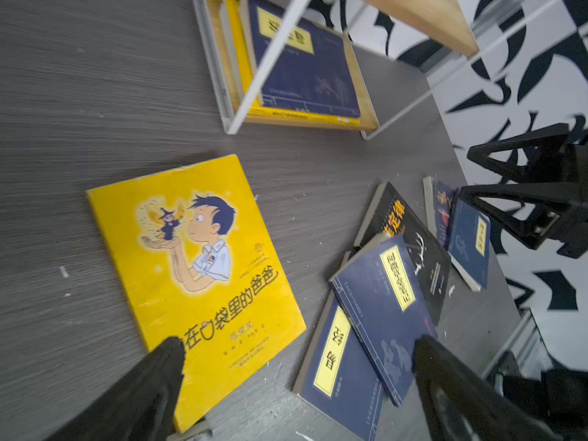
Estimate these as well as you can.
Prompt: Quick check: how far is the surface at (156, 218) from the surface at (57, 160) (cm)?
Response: Approximately 10 centimetres.

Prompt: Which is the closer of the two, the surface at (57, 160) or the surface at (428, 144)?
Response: The closer one is the surface at (57, 160).

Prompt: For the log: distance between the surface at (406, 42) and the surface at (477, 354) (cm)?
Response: Somewhere around 74 centimetres.

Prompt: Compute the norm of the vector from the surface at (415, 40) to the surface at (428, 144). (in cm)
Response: The distance is about 29 centimetres.

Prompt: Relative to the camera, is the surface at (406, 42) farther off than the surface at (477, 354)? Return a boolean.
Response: true

